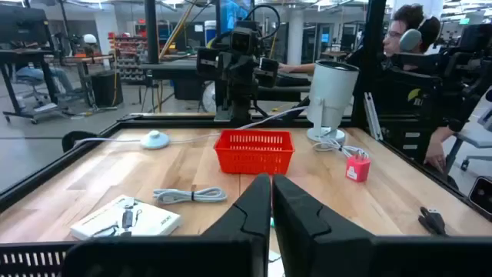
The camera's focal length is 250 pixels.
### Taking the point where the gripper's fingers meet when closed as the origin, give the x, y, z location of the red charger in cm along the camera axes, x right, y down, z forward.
[20.0, 2.6, 36.6]

